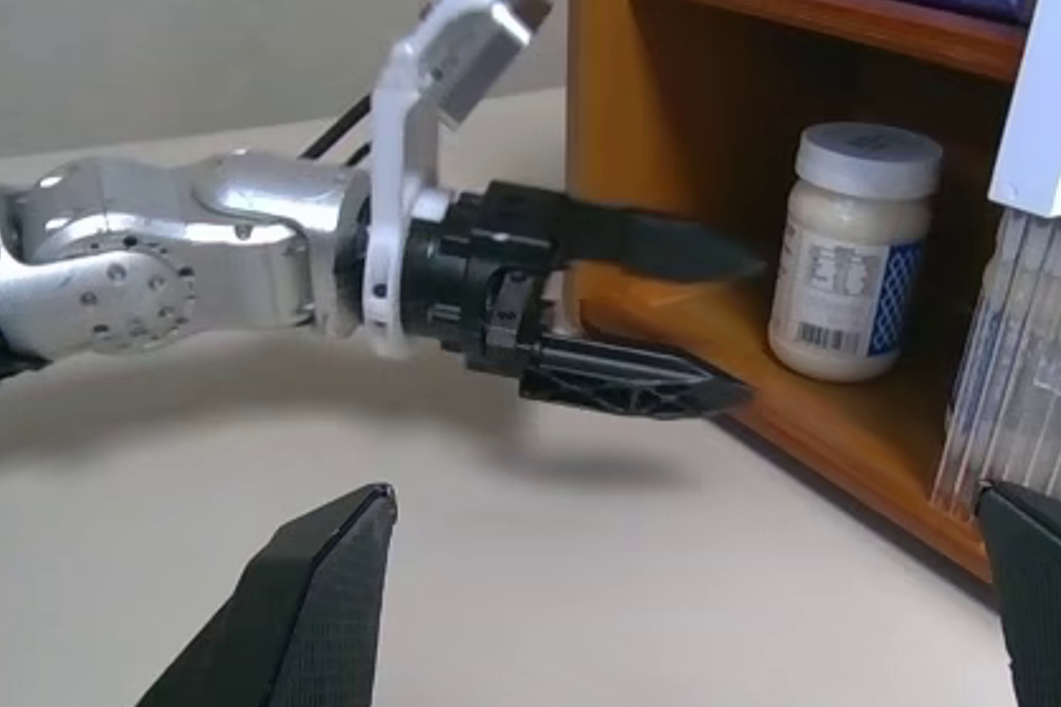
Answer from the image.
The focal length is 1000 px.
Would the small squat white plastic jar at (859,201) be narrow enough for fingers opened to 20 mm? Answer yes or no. no
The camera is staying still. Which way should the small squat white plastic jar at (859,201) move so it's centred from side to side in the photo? left
